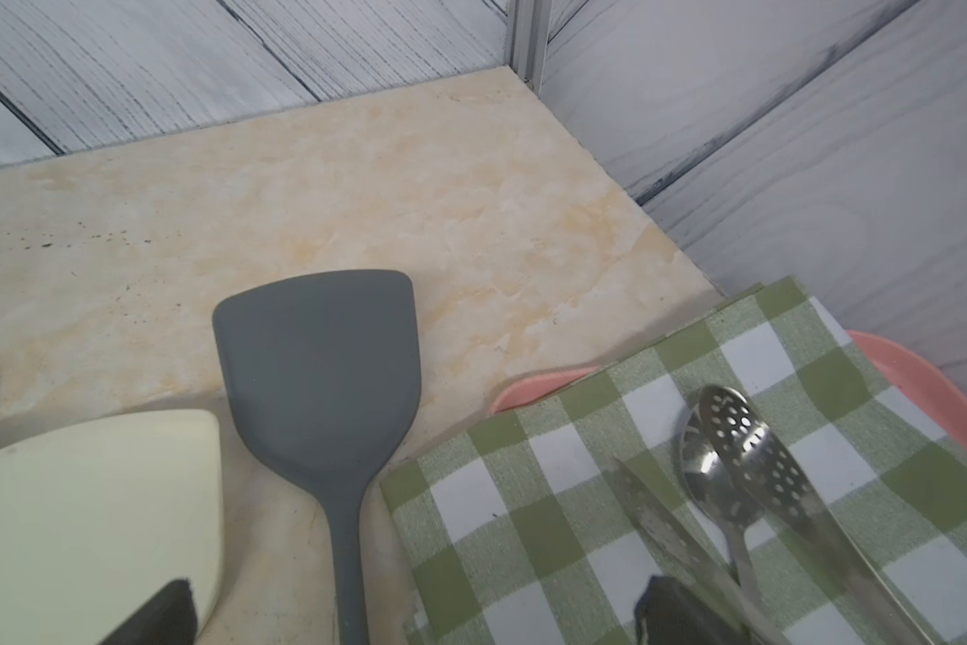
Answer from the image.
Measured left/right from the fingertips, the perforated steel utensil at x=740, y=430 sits 12.7 cm right.
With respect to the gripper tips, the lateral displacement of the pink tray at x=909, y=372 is 20.5 cm right.
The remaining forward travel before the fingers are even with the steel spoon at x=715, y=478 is 7.5 cm.
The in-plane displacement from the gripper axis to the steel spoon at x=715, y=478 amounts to 11.4 cm right and 4.2 cm down.
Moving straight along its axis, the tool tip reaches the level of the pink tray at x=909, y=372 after 10.5 cm.
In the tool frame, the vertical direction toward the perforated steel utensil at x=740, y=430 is down.
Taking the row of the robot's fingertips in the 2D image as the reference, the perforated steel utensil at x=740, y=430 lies above it.
